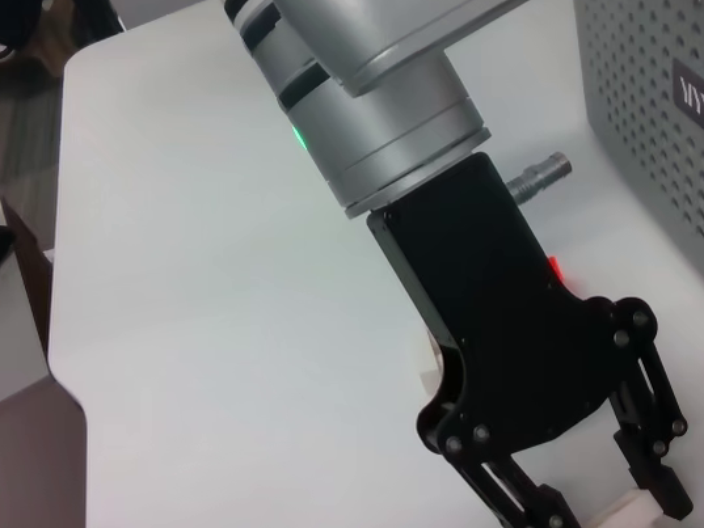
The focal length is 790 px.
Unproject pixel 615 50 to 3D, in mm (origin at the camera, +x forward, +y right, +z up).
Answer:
(361, 119, 97)

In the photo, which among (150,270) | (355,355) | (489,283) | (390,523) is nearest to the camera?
(489,283)

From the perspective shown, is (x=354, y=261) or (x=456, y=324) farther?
(x=354, y=261)

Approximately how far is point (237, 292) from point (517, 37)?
0.868ft

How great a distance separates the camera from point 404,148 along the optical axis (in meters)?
0.23

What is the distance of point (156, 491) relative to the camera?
0.38 meters

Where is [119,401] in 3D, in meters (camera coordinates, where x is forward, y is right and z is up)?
(0.424, -0.123, -0.073)

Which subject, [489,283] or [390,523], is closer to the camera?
[489,283]

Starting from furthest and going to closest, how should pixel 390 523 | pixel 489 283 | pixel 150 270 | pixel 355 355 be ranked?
pixel 150 270
pixel 355 355
pixel 390 523
pixel 489 283

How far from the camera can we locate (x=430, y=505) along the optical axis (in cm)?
33.3

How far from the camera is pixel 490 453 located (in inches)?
9.79

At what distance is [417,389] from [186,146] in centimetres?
28.9

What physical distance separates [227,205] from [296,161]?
0.05m

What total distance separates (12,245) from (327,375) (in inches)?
25.19

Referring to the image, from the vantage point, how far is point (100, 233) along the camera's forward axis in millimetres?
531

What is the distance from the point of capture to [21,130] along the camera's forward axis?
2.50m

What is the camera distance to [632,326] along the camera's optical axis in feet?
0.83

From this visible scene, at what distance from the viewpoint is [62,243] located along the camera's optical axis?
0.54 metres

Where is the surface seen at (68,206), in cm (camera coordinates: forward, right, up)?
(56.3, -20.1, 4.1)

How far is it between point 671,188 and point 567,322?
0.14 meters

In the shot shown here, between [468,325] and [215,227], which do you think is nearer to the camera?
[468,325]

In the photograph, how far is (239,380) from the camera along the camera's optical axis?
0.41m

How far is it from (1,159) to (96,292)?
2.15m
